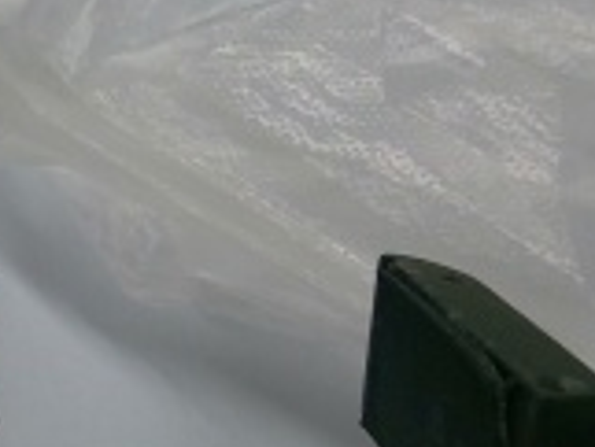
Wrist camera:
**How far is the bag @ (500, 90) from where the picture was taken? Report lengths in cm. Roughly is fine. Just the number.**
14

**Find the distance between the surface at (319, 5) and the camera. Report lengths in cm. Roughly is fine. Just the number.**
15

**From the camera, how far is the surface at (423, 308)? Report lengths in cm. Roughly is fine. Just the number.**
9

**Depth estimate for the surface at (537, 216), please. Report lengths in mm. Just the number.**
134

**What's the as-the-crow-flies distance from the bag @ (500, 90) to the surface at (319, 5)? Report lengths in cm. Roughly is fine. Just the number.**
4

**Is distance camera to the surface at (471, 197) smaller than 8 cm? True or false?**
False.

